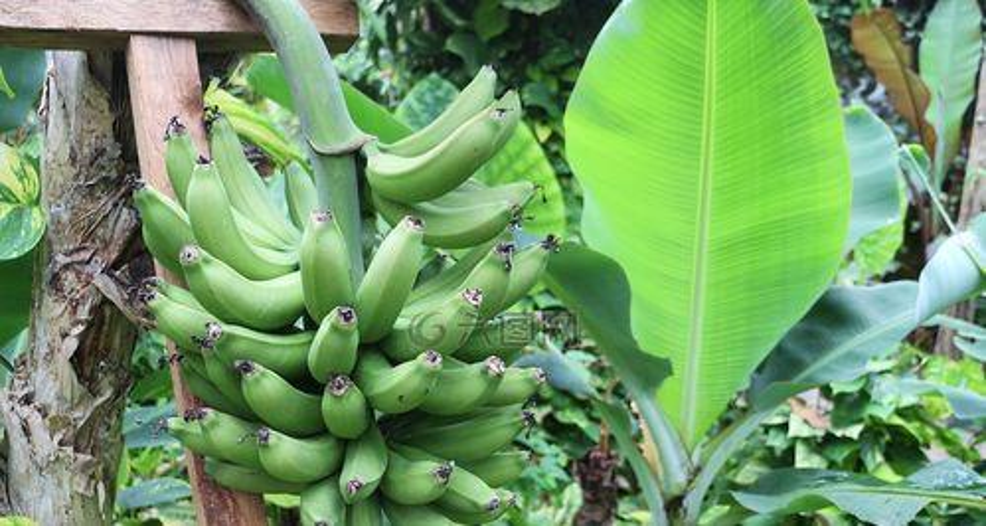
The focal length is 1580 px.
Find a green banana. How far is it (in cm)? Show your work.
Location: (443, 157)
Endpoints: (376, 192), (518, 117)
Size in the image = sqrt((518 - 376)^2 + (192 - 117)^2) = 161 px
True size: about 13.7 cm
Depth = focal length * true size / size in the image = 1580 * 13.7 / 161 = 134.4 cm
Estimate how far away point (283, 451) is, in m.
1.305
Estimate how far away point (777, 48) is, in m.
1.872
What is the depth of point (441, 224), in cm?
139.8
